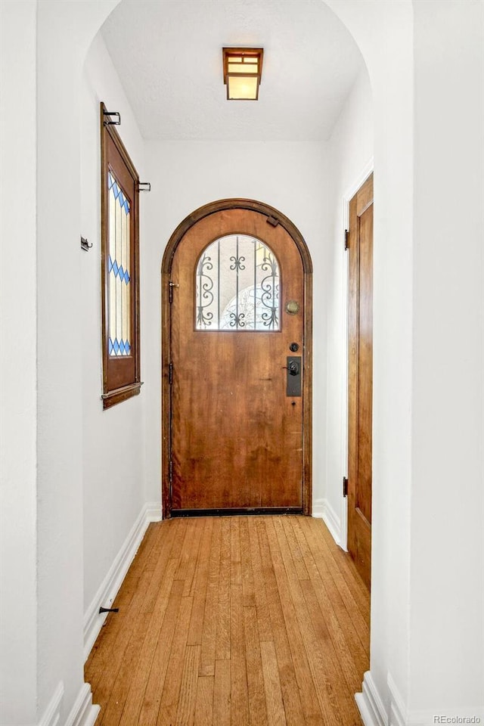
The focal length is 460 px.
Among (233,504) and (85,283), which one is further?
(233,504)

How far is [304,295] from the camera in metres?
3.10

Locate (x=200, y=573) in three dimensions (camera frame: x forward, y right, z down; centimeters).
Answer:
(230, -21, 104)

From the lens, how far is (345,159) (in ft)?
8.65

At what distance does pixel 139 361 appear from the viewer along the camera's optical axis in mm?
2844

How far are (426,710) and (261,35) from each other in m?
2.46

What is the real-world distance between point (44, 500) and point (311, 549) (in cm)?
183

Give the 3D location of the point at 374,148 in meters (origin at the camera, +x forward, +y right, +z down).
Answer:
(1.39, 0.40, -0.64)

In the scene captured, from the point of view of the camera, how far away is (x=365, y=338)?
2266 mm

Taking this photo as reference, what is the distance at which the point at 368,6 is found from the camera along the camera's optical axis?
128 centimetres

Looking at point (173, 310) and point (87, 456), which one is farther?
point (173, 310)

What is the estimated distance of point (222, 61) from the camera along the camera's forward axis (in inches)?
86.7

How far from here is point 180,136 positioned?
9.76 feet

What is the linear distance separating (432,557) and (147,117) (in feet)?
8.91

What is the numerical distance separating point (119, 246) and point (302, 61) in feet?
4.13

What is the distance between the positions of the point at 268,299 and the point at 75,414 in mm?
1952

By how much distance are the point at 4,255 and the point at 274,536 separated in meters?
2.24

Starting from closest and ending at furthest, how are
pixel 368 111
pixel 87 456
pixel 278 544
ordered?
pixel 87 456
pixel 368 111
pixel 278 544

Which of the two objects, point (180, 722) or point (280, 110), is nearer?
point (180, 722)

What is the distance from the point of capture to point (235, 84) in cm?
229

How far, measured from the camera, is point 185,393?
3.08m

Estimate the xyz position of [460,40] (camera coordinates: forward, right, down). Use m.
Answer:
(1.08, 0.51, -0.75)

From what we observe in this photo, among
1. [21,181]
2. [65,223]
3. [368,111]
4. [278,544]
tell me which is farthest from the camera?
[278,544]
